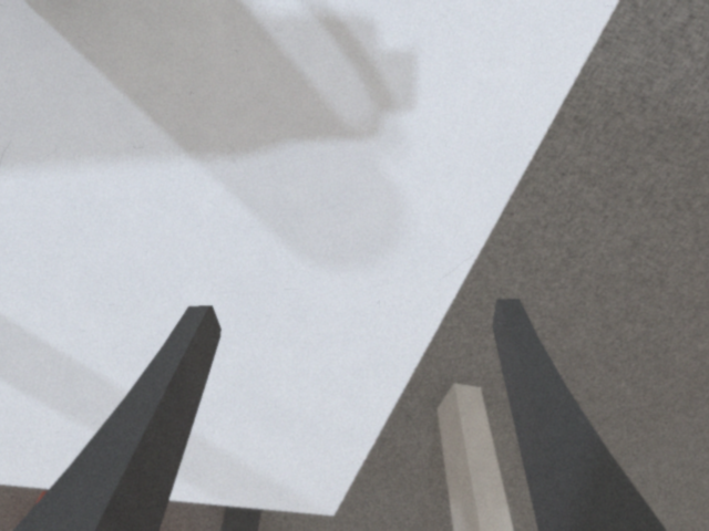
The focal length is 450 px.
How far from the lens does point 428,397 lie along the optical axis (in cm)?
175.3

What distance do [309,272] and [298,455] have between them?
0.277 m

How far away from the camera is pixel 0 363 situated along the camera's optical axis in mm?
425

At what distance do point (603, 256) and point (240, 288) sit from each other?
125.6 cm

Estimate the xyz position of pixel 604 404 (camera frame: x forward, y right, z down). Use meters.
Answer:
(1.767, 1.038, 0.579)

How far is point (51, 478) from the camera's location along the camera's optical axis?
0.559m

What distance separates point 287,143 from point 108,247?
0.160 m

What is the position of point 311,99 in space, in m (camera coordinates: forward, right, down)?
(0.266, -0.025, -0.098)

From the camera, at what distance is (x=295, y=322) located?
1.261 ft

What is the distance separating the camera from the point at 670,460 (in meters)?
2.053

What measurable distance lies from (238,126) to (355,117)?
7.1 centimetres

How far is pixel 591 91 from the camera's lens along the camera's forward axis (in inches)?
39.15

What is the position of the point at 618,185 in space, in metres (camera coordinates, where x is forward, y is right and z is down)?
(1.142, 0.711, -0.216)

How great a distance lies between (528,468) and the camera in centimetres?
9.3

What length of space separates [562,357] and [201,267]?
1.561 metres

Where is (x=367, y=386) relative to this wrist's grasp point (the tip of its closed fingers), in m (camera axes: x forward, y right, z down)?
(0.314, 0.013, 0.106)

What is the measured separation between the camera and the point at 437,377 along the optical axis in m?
1.673

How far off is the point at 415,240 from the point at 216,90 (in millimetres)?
162

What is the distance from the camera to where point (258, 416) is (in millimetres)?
473
